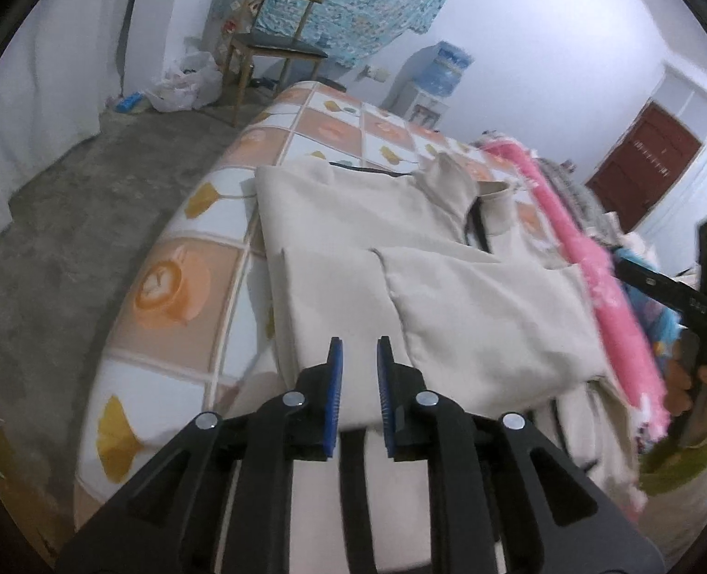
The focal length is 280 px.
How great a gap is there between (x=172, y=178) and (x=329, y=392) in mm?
1031

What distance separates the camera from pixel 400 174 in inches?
12.27

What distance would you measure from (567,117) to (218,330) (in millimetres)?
2774

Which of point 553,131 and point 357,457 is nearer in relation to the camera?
point 357,457

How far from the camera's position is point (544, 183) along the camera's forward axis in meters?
0.576

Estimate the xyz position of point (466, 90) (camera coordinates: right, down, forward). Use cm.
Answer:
(77.2, -134.9, 148.8)

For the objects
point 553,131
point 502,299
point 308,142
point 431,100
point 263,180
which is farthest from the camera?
point 553,131

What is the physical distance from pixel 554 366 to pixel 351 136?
0.376 m

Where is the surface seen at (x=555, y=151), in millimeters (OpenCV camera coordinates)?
(1816, -1210, 1850)

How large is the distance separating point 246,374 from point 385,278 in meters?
0.109

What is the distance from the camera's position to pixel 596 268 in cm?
43.8

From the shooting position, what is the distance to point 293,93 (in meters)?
0.375

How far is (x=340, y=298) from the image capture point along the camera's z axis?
0.169m

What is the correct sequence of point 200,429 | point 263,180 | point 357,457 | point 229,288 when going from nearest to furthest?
point 200,429, point 357,457, point 229,288, point 263,180

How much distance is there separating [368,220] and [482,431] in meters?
0.202

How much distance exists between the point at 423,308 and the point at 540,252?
0.326 metres

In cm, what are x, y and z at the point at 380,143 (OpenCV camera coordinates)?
(3.9, -21.2, 38.0)

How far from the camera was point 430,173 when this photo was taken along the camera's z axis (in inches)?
11.95

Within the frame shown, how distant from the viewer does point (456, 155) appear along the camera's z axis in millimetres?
491

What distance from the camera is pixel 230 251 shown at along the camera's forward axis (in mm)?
184

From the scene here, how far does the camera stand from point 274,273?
0.171 meters

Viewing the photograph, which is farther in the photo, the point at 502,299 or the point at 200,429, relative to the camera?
the point at 502,299
